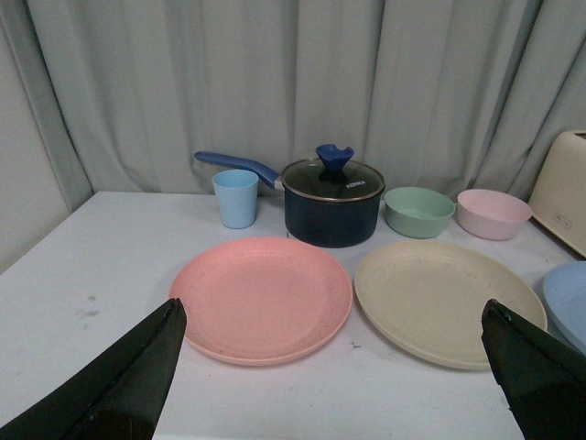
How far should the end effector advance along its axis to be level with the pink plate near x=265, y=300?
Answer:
284 mm from the fingertips.
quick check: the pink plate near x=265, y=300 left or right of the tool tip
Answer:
It's left for the pink plate near x=265, y=300.
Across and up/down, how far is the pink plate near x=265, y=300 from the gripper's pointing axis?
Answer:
Move the gripper 43 mm to the left and 250 mm down.
